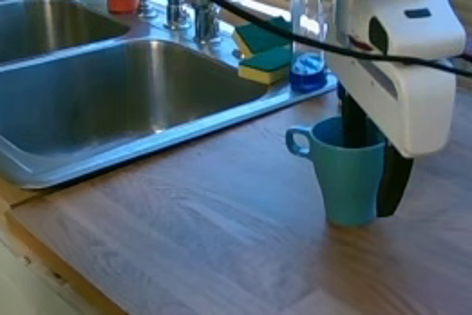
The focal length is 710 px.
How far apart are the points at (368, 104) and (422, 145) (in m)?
0.085
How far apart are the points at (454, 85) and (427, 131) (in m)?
0.040
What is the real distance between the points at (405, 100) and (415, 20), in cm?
6.0
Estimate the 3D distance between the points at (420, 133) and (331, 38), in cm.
18.2
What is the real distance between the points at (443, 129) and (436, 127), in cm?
0.7
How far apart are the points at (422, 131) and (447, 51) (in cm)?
6.3
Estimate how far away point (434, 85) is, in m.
0.544
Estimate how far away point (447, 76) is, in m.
0.546
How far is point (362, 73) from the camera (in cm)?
62.8
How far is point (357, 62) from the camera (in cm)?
63.6
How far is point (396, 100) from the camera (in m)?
0.567
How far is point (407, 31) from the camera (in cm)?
53.1
